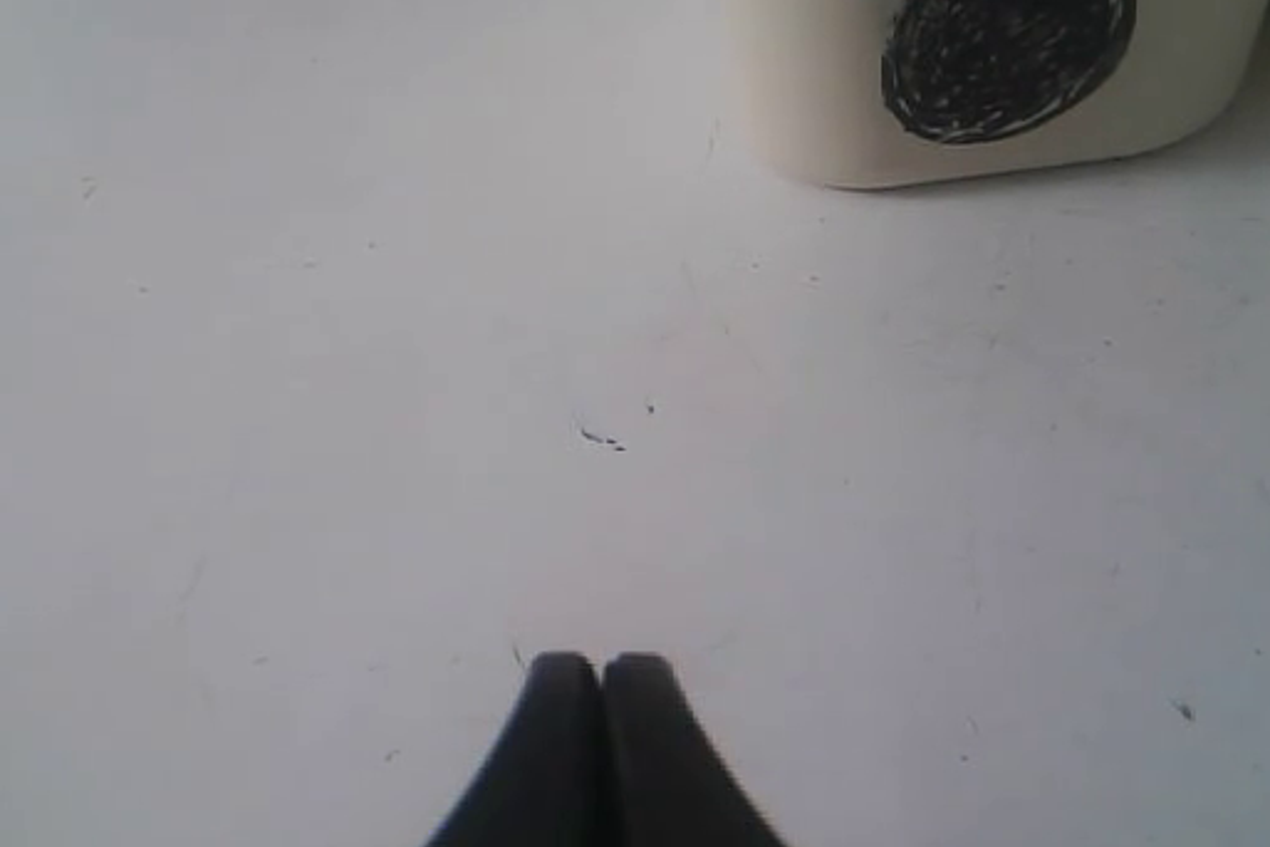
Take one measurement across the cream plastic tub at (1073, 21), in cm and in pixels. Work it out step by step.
True size ≈ 14.5 cm
Edges: (731, 33), (1256, 33)
Size in the image = 1256 - 731 = 525 px
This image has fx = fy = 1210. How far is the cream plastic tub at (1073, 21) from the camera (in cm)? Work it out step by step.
Distance from the camera = focal length · true size / size in the image = 1210 · 14.5 / 525 = 33.4 cm
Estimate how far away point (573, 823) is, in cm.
8.6
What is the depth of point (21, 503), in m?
0.336
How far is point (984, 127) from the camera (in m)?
0.349
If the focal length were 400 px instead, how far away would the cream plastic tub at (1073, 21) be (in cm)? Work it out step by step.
Distance from the camera = focal length · true size / size in the image = 400 · 14.5 / 525 = 11.0 cm
